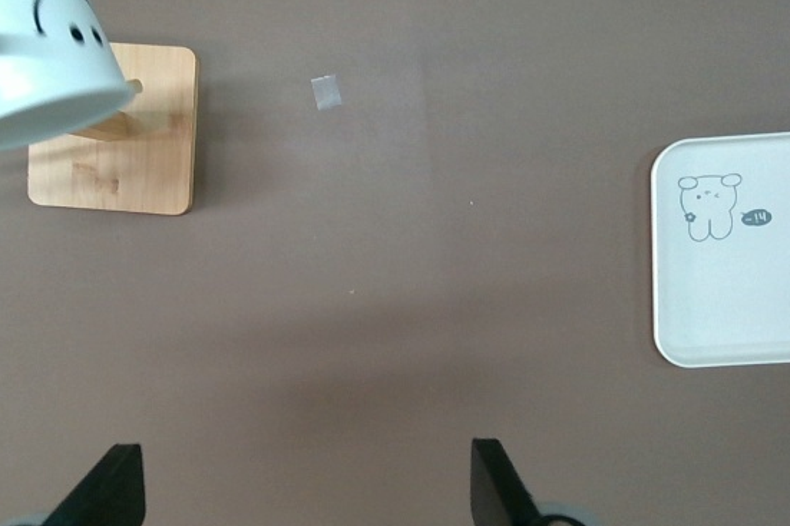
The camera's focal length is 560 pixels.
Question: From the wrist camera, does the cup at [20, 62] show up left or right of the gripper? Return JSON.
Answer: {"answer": "left"}

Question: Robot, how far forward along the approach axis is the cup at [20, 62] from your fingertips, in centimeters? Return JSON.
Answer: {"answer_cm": 10.9}

